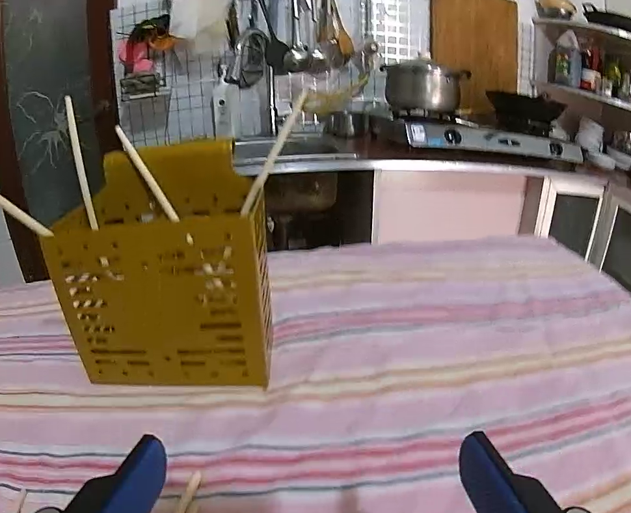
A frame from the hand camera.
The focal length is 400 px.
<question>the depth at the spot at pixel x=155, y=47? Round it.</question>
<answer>~121 centimetres</answer>
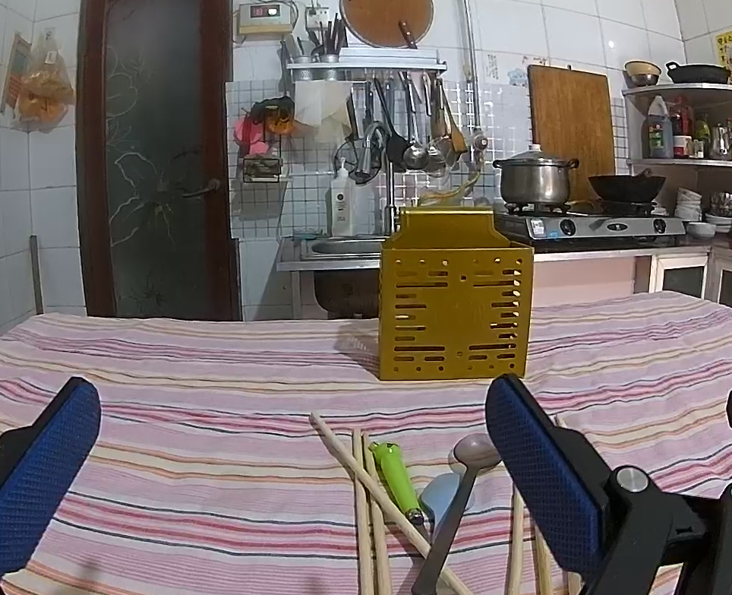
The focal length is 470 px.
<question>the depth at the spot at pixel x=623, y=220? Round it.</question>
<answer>~138 centimetres</answer>
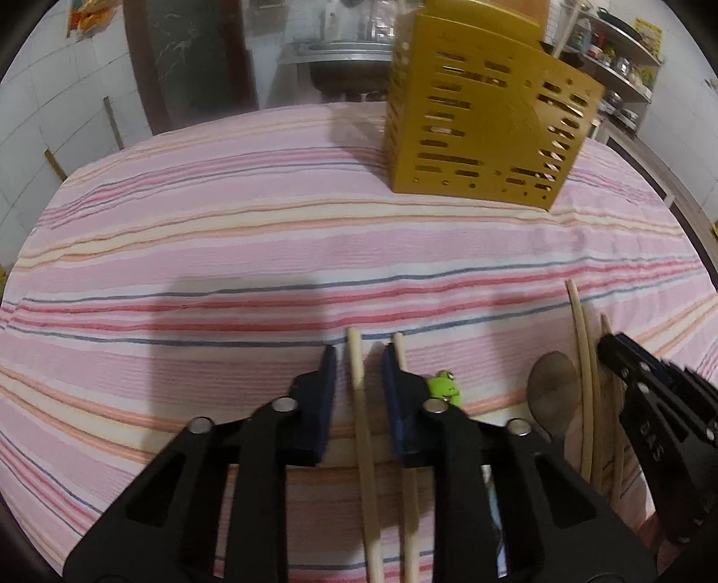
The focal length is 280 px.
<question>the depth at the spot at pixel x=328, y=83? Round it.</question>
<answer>~77 centimetres</answer>
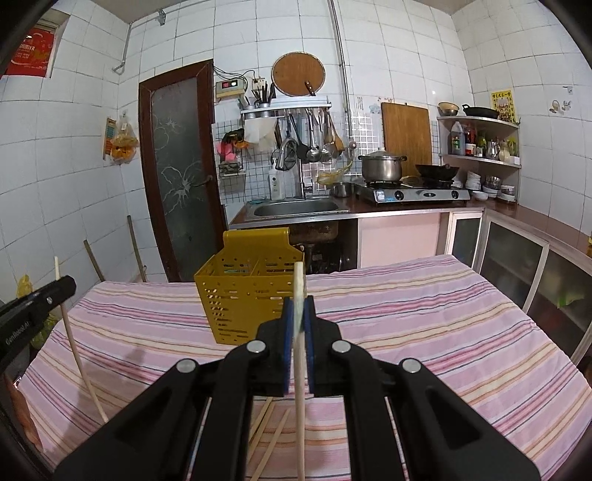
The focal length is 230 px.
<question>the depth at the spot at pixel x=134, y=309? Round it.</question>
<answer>~40 centimetres</answer>
